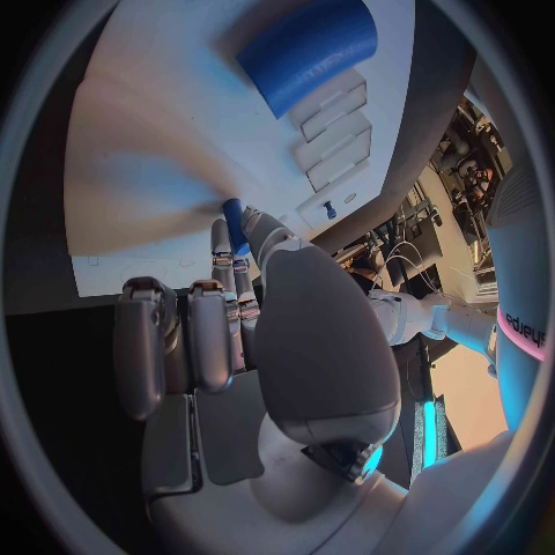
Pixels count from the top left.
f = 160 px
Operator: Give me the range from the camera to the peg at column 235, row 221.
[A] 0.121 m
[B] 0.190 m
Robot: [A]
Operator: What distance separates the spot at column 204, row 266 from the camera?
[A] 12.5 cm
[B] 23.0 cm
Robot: [B]
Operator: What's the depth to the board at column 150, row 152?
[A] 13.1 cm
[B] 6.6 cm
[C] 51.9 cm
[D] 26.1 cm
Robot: [B]
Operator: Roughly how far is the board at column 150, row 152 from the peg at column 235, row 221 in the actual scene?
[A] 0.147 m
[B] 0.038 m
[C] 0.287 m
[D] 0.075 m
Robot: [D]
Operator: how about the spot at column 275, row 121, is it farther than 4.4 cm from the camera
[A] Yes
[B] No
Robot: [A]
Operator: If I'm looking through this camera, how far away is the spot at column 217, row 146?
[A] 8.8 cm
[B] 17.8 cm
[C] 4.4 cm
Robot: [A]
